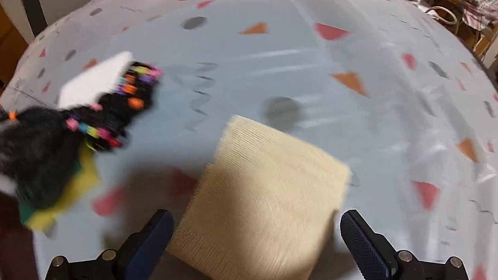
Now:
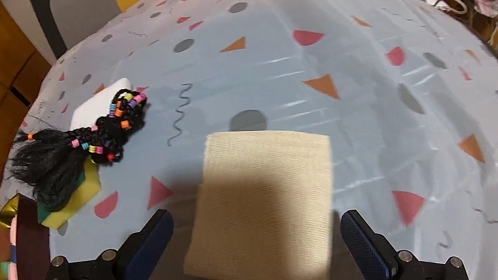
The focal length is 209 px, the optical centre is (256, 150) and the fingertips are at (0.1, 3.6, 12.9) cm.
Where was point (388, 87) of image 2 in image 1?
[409, 91]
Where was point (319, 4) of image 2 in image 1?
[339, 2]
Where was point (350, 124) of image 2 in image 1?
[378, 120]
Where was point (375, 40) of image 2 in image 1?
[392, 45]
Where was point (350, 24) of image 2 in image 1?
[370, 26]
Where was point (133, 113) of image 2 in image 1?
[146, 91]
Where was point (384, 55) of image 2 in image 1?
[401, 60]
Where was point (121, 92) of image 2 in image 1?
[133, 65]
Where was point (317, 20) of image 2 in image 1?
[339, 17]
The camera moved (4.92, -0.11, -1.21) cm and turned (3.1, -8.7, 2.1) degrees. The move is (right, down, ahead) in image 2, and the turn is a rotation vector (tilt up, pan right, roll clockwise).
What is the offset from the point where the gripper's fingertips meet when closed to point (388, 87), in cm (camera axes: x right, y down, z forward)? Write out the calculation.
Match in image 1: (409, 91)
Lens distortion: too large to triangulate
Depth by eye ≈ 14.0 cm
Right of the camera ≈ 10.8 cm
Down from the camera ≈ -5.1 cm
From the fingertips = (right, down, depth) − fingertips = (10.8, -5.1, 14.0) − (0.1, 3.6, 12.9) = (10.7, -8.7, 1.1) cm
Is that point where the fingertips would close? no
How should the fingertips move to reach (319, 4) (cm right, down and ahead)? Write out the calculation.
Match in image 1: (339, 2)
Lens distortion: too large to triangulate
Depth by eye ≈ 19.1 cm
Right of the camera ≈ 7.3 cm
Down from the camera ≈ -16.9 cm
From the fingertips = (right, down, depth) − fingertips = (7.3, -16.9, 19.1) − (0.1, 3.6, 12.9) = (7.2, -20.5, 6.2) cm
Is that point where the fingertips would close? no
